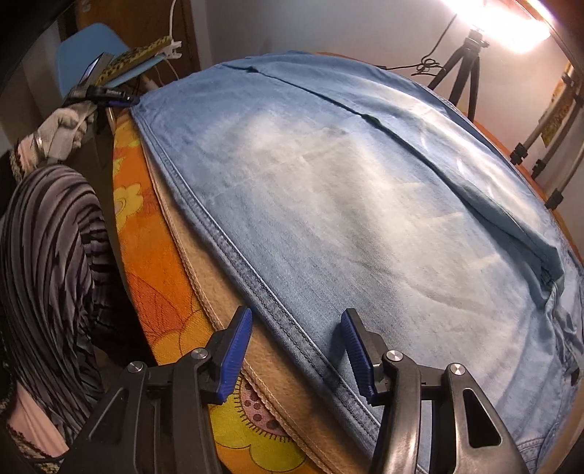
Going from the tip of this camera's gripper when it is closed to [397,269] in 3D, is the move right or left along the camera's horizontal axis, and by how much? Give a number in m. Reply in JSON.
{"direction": "right", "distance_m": 0.067}

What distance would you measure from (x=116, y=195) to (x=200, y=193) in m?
0.110

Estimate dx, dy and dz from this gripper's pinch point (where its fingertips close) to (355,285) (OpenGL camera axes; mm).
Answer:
(36, 16, 0)

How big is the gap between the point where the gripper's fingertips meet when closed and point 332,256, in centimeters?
4.2

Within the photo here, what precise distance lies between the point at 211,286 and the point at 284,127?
17.1cm

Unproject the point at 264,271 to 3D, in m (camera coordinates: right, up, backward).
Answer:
(-0.017, -0.012, -0.133)

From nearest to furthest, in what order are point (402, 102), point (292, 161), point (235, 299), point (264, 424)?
1. point (264, 424)
2. point (235, 299)
3. point (292, 161)
4. point (402, 102)

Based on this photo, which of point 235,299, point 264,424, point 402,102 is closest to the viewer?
point 264,424

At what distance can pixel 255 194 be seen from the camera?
162 millimetres

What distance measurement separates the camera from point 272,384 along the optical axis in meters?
0.105

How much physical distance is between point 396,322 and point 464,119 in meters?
0.360

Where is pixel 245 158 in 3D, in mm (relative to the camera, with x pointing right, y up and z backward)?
(-41, 81, -183)

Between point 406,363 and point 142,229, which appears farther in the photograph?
point 142,229

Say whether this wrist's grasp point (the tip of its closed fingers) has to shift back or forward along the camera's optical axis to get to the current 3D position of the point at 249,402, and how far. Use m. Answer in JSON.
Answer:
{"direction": "back", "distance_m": 0.029}

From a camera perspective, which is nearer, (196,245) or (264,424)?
(264,424)

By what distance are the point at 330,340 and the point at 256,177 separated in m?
0.130

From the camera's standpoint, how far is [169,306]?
0.126 meters

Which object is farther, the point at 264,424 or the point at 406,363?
the point at 264,424

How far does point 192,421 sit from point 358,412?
0.088 metres

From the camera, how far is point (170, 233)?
152mm

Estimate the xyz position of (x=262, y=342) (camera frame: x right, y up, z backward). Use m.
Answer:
(-0.016, -0.051, -0.116)

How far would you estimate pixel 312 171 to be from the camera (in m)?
0.172

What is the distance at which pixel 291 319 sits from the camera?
0.392 ft

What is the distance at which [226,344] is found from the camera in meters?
0.086

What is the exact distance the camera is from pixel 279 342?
0.377ft

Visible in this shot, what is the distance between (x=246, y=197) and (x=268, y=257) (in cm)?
5.3

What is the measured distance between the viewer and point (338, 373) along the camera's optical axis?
0.345 ft
